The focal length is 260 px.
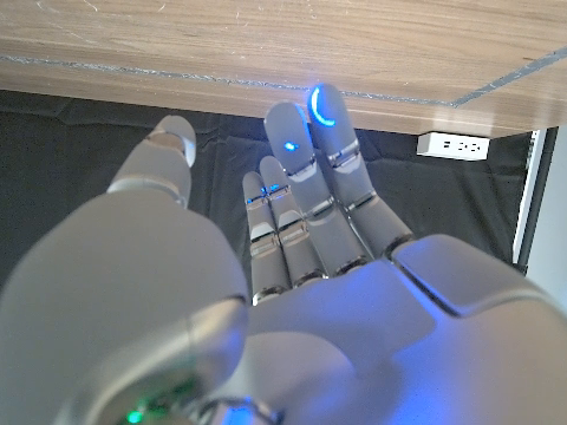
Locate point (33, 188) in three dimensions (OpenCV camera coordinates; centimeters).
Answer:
(-66.3, -5.8, 76.4)

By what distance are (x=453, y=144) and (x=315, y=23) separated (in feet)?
1.644

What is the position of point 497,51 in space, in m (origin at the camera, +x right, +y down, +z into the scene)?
(0.197, -0.136, 0.230)

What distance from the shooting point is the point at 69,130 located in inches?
28.69

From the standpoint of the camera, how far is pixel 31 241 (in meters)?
0.783

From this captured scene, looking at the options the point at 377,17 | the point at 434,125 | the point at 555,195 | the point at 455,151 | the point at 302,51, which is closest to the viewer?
the point at 377,17

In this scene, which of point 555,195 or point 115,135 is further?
point 555,195

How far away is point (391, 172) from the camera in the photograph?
65.9 centimetres

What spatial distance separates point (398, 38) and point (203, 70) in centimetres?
26.7

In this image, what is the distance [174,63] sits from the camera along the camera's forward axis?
375mm

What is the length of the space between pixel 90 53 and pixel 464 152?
717 millimetres

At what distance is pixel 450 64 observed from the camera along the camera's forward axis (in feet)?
0.871

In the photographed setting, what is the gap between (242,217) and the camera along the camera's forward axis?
27.95 inches

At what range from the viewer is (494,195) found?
2.023 feet

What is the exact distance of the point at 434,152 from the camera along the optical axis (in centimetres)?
59.5

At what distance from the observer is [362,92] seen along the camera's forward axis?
0.392m

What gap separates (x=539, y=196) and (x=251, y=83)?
0.664m

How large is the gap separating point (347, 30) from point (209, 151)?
20.72 inches

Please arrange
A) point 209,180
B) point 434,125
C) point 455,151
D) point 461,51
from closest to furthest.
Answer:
1. point 461,51
2. point 434,125
3. point 455,151
4. point 209,180

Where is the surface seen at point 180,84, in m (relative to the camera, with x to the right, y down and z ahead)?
(-0.175, -0.202, 0.474)

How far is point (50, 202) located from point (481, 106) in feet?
3.297

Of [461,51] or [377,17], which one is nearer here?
[377,17]
